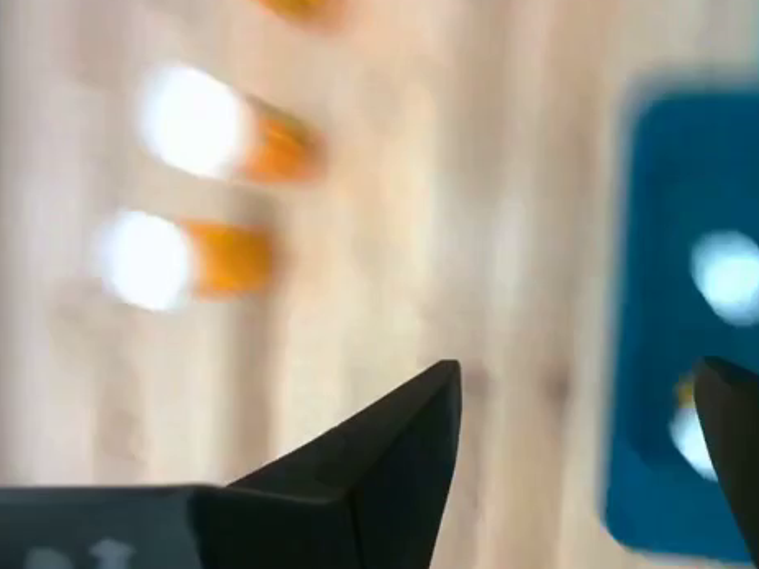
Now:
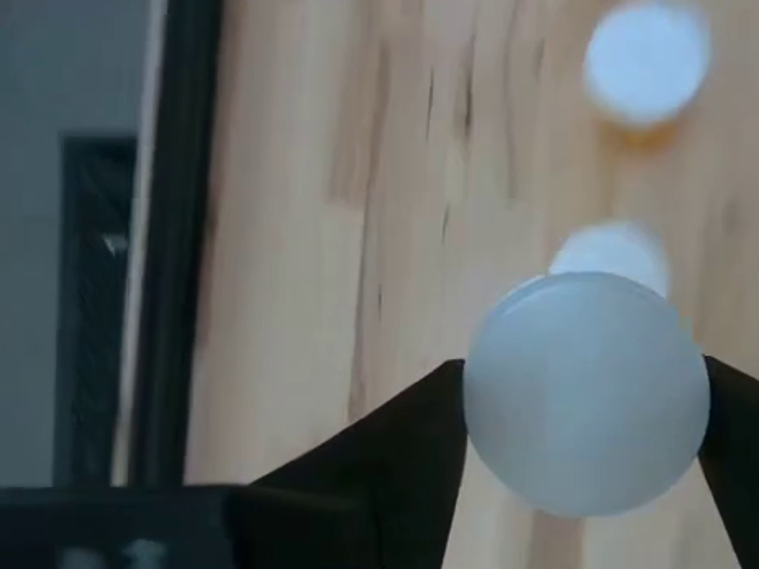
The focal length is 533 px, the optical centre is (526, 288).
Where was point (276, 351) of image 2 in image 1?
[32, 207]
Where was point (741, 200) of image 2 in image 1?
[389, 57]
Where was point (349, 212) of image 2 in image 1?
[79, 80]
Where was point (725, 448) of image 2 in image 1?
on the gripper
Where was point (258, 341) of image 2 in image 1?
[17, 198]
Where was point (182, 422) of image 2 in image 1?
out of view
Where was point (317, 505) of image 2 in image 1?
on the gripper
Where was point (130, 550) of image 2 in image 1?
on the gripper
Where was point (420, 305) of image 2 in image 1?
[140, 163]
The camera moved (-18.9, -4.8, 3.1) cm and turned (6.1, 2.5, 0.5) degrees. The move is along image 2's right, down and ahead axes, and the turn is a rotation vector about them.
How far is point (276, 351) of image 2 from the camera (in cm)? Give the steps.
Same point in image 1: (32, 207)
Lens distortion: small
Corrected for the turn = (32, 207) rotated by (-6.1, -2.5, -0.5) degrees = (-8, 267)
Parallax in x = -8 - 276 = -284 px
Pixels from centre = -8 - 526 = -534 px
Depth = (focal length * move right - pixels from centre * move ahead) / parallax = (533 * (-18.9) - (-534) * 3.1) / (-284) = (-10073.7 - (-1655.4)) / (-284) = -8418.3 / (-284) = 29.6 cm
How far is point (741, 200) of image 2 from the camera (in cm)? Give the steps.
Same point in image 1: (389, 57)
Lens distortion: small
Corrected for the turn = (389, 57) rotated by (-6.1, -2.5, -0.5) degrees = (368, 121)
Parallax in x = 368 - 741 = -373 px
Pixels from centre = 368 - 526 = -158 px
Depth = (focal length * move right - pixels from centre * move ahead) / parallax = (533 * (-18.9) - (-158) * 3.1) / (-373) = (-10073.7 - (-489.8)) / (-373) = -9583.9 / (-373) = 25.7 cm
